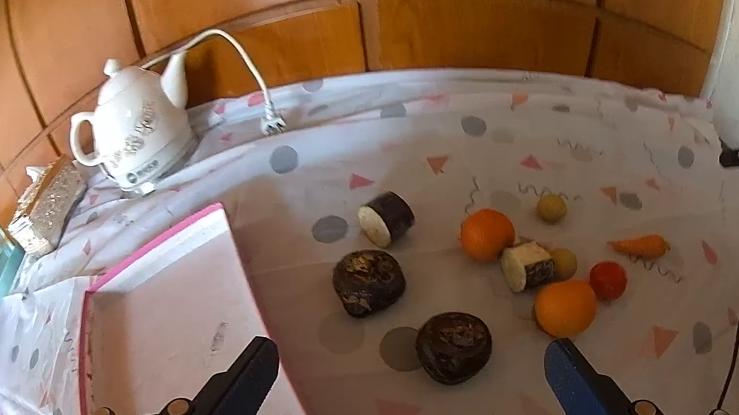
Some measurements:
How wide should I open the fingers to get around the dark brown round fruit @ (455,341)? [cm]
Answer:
4.3
